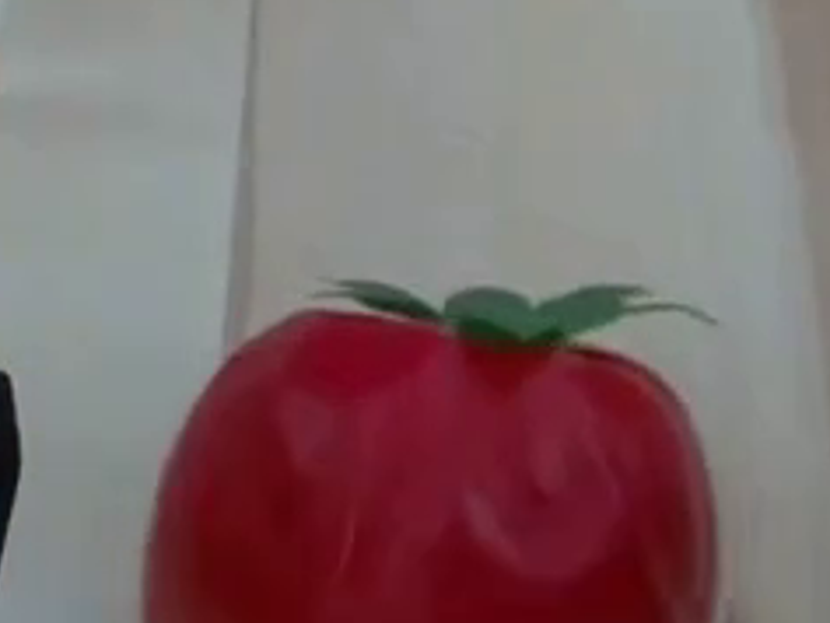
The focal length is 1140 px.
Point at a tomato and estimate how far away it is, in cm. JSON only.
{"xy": [432, 551], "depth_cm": 10.5}
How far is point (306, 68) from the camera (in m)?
0.197
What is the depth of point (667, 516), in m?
0.114
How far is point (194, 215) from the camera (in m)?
0.187
